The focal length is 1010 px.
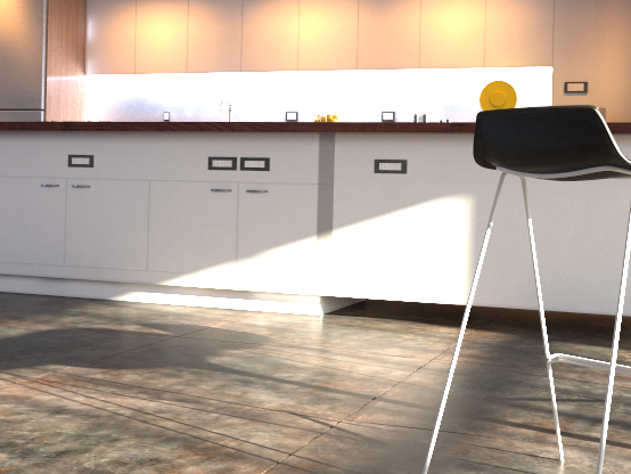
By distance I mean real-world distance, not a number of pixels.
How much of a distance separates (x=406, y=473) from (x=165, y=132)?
328 cm

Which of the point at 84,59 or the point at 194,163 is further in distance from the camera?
the point at 84,59

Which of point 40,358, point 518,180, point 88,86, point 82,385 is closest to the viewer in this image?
point 82,385

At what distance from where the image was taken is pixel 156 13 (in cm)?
824

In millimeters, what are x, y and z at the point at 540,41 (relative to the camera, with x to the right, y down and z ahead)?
(1609, -1400, 7211)

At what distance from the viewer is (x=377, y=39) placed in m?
7.62

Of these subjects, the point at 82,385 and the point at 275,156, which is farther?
the point at 275,156

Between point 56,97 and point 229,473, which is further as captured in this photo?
point 56,97

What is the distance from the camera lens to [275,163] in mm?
5080

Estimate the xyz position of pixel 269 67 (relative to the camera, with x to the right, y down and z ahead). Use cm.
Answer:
(-37, -134, 793)

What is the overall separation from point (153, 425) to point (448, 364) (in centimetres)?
143

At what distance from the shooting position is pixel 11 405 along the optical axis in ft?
9.59

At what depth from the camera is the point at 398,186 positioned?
16.0ft

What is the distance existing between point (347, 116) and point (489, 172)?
3.36m

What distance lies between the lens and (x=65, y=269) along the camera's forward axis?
218 inches

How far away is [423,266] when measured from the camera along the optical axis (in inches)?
191

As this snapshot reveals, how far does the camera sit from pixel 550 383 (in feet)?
8.00

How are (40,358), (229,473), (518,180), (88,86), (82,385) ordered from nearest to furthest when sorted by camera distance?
1. (229,473)
2. (82,385)
3. (40,358)
4. (518,180)
5. (88,86)

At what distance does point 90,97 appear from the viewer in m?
8.60

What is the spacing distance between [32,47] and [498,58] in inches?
144

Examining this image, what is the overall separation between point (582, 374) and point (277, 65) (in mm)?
4777

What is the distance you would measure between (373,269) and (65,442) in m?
2.59

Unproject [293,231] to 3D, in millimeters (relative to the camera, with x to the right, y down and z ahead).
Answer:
(-112, -27, 5061)
